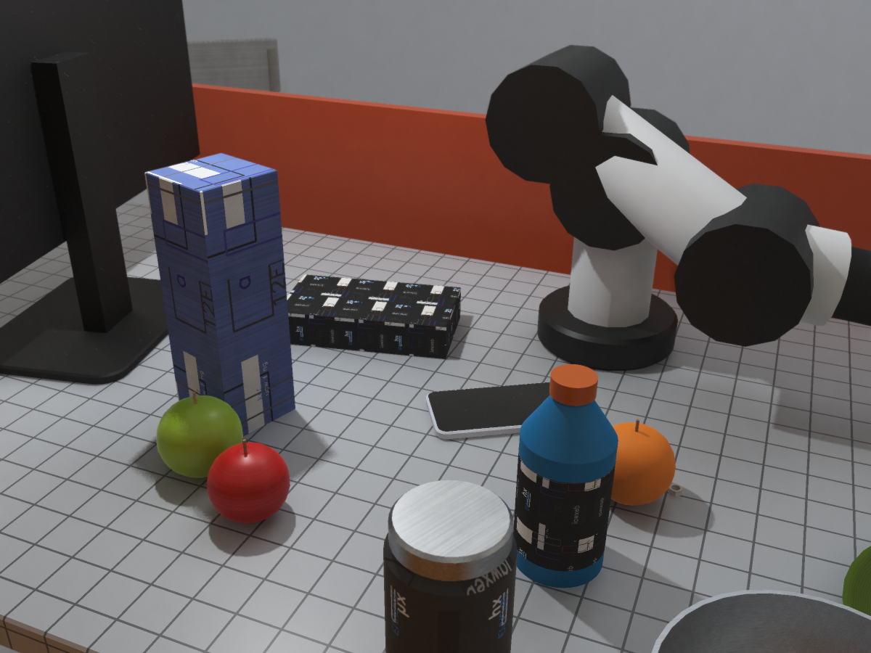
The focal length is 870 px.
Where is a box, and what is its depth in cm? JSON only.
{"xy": [374, 315], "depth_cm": 87.4}
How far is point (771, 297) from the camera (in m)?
0.705
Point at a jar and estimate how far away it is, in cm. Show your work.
Position in the image: (449, 571)
Edges: (383, 566), (516, 566)
Size in the image = 516 - 383 = 133 px
Real size: about 6.5 cm
Distance from the camera = focal length * real size / size in the image = 870 * 6.5 / 133 = 42.5 cm
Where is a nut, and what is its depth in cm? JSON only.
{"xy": [675, 490], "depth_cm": 68.7}
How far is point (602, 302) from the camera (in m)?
0.852
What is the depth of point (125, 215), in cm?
123.2
